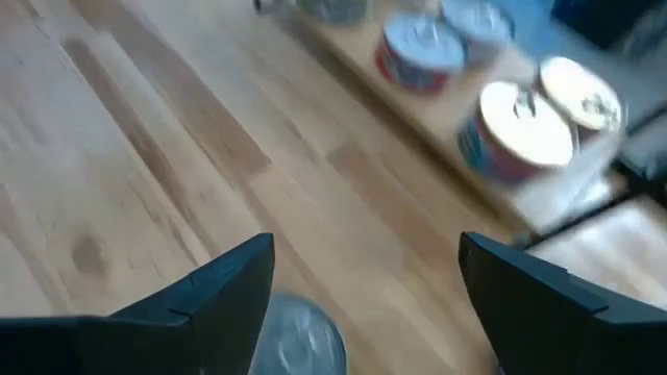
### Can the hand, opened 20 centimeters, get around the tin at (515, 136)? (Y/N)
Y

